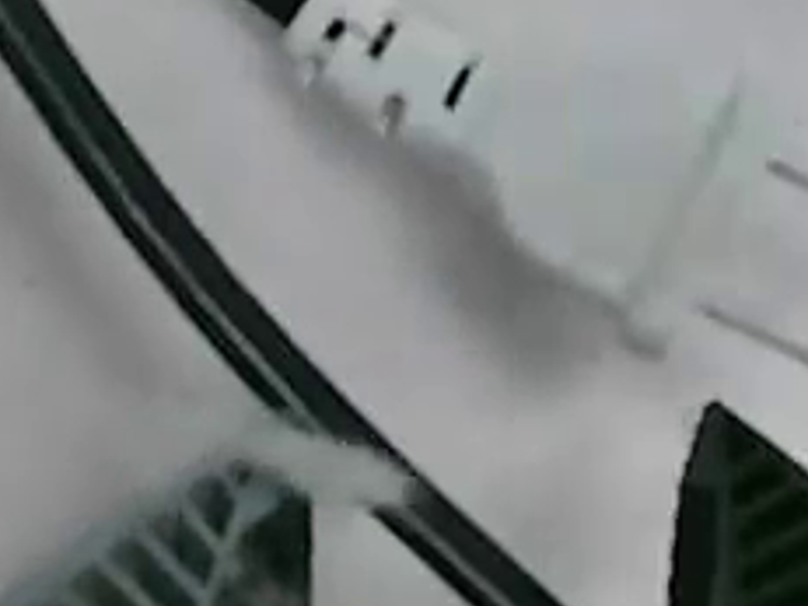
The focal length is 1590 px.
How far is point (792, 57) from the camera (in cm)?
14.5
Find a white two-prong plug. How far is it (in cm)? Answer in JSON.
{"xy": [624, 173], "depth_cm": 14.1}
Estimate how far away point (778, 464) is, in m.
0.120
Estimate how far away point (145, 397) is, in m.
0.149
